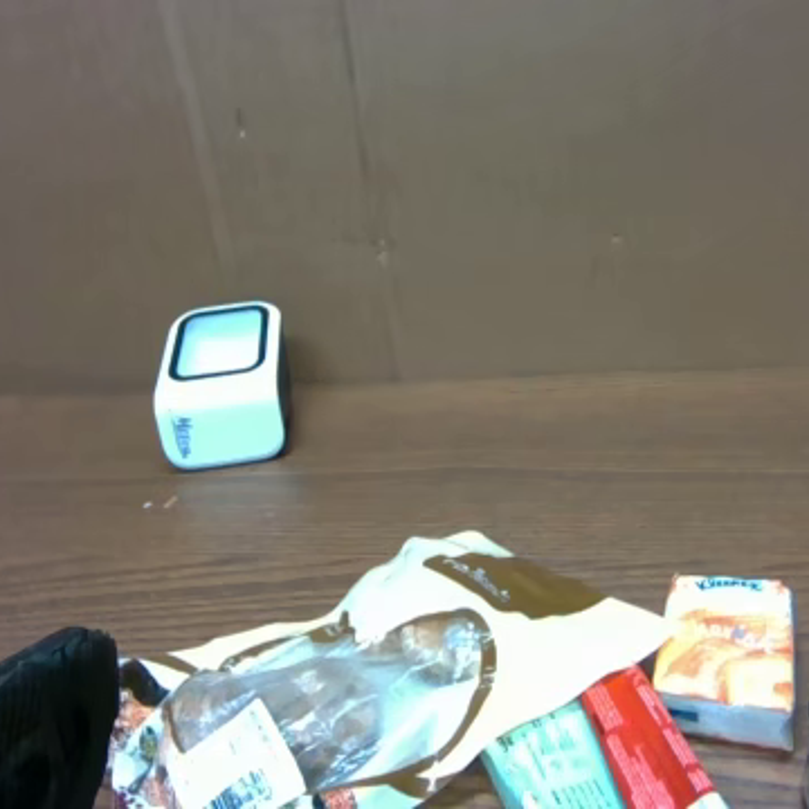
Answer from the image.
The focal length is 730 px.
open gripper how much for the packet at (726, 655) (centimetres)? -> 5.3 cm
